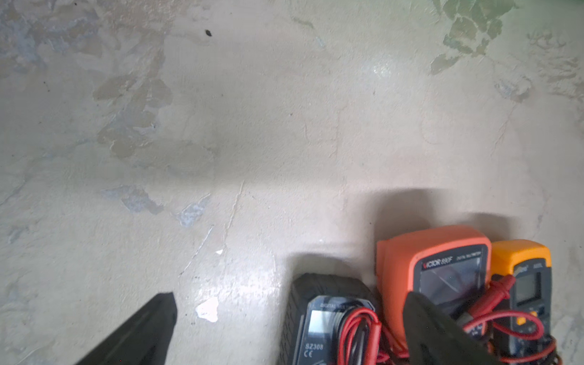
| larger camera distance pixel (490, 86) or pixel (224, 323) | Pixel (490, 86) |
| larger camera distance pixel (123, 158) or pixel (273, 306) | Pixel (273, 306) |
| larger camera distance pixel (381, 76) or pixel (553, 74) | Pixel (553, 74) |
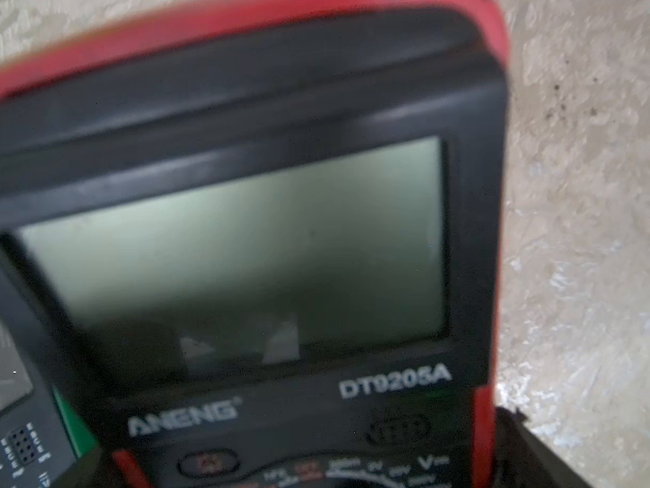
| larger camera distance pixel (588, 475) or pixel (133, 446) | Pixel (588, 475) |
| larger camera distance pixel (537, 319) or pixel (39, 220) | Pixel (537, 319) |
